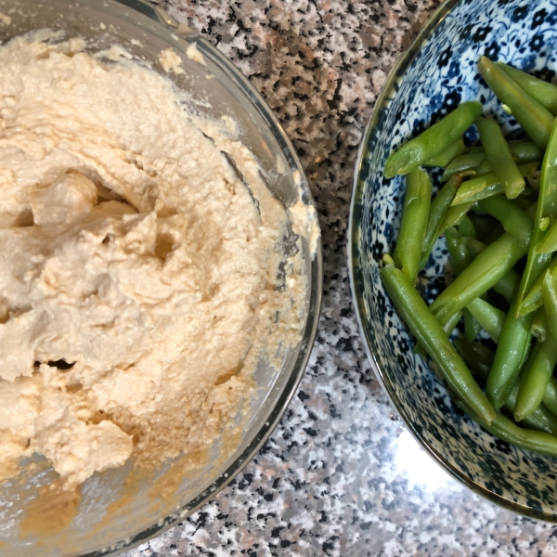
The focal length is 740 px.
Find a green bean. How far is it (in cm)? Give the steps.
Position in the image: (434, 341)
Edge pixels: (384, 266), (490, 422)
Span in pixels = √((490 - 384)² + (422 - 266)²) = 189 px
Physical span ≈ 6.2 cm
Depth = focal length × physical span / span in pixels = 740 × 6.2 / 189 = 24.3 cm
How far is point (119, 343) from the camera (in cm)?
24.5
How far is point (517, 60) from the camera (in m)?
0.25
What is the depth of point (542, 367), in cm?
24.5
